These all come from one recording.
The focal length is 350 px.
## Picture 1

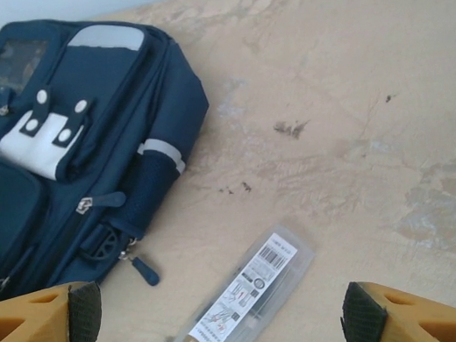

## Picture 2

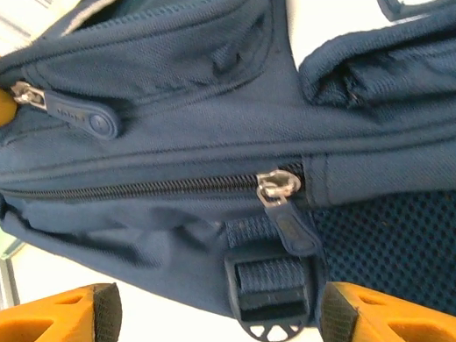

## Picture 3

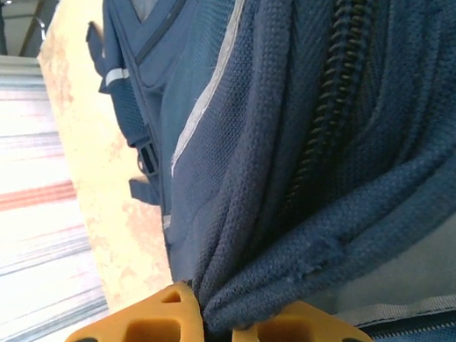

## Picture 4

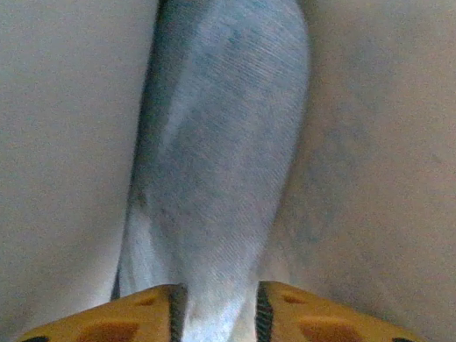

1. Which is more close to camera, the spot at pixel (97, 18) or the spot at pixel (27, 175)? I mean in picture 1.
Looks like the spot at pixel (27, 175).
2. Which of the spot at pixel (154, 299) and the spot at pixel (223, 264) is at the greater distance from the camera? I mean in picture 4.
The spot at pixel (223, 264), by depth.
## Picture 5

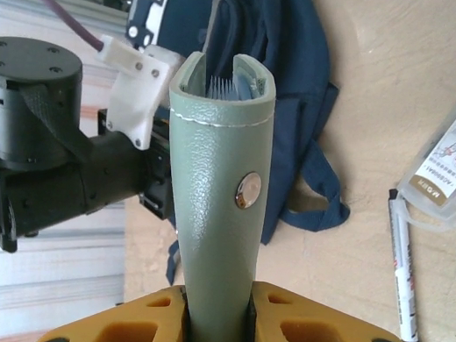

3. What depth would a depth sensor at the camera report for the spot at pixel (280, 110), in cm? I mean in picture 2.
About 11.3 centimetres.
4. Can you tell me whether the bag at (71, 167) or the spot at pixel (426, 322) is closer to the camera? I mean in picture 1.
Closer: the spot at pixel (426, 322)
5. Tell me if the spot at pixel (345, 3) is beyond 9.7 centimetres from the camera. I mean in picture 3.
No
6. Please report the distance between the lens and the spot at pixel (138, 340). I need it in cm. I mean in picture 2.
26.7 centimetres or so.
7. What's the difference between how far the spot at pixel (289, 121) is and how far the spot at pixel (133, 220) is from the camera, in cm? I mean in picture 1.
Depth difference is 5.2 centimetres.
